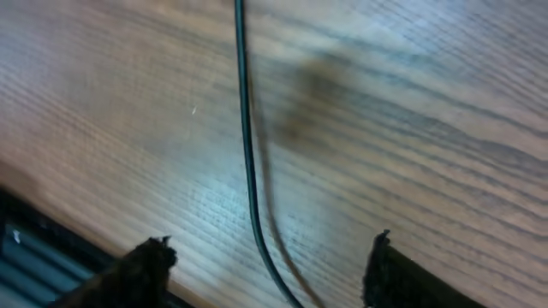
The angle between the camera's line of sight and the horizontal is 72 deg.
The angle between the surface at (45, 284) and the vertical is 89 deg.
